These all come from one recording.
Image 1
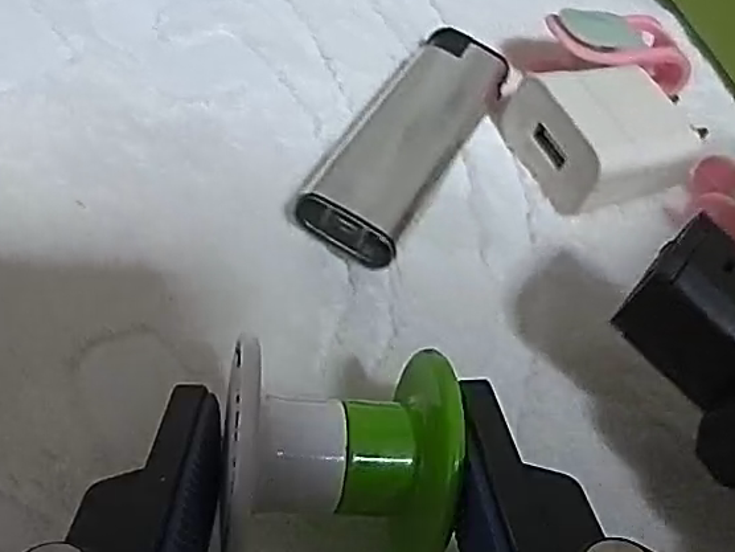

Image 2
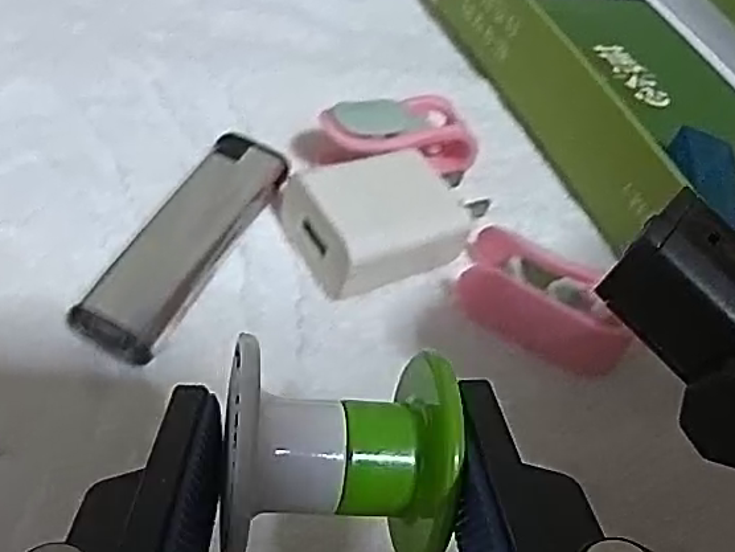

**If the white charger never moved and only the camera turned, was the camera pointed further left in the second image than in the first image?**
no

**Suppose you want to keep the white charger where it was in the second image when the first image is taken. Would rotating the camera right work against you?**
no

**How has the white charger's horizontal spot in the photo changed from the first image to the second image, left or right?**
left

